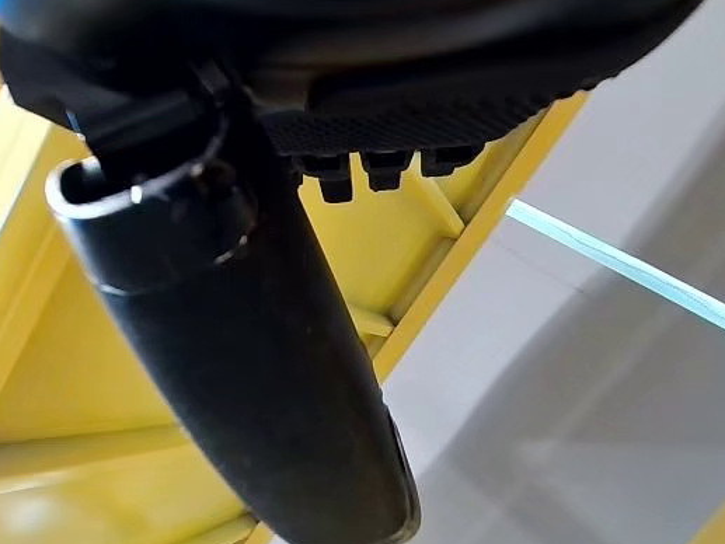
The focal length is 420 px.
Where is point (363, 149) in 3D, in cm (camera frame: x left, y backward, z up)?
(0.0, -7.2, 2.0)

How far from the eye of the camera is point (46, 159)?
12.5 cm

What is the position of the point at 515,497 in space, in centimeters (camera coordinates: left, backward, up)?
(-24.2, -65.8, -35.8)

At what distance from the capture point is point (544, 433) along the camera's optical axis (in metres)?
0.659

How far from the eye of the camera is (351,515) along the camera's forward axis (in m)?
0.075

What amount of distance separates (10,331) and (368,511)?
13.7 centimetres

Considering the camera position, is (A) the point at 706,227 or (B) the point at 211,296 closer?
(B) the point at 211,296

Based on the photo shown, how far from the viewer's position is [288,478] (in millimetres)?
69

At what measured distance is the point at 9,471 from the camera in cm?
16.4

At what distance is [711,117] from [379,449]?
81.2 cm

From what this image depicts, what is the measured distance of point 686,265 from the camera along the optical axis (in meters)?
0.634

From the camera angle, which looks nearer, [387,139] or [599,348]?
[387,139]

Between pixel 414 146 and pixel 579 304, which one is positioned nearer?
pixel 414 146

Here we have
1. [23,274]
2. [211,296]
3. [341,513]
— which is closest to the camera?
[211,296]

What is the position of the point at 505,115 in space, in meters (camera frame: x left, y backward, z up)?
(-0.020, -0.064, 0.022)

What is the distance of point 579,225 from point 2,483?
744 millimetres

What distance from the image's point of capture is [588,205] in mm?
698

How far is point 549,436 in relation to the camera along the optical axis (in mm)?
656

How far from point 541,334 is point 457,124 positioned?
69.0 cm

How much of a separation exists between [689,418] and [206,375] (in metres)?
0.746

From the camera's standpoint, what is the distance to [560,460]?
0.644 metres

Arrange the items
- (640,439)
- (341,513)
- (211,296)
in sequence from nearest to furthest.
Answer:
(211,296) → (341,513) → (640,439)

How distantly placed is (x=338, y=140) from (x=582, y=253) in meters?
0.710
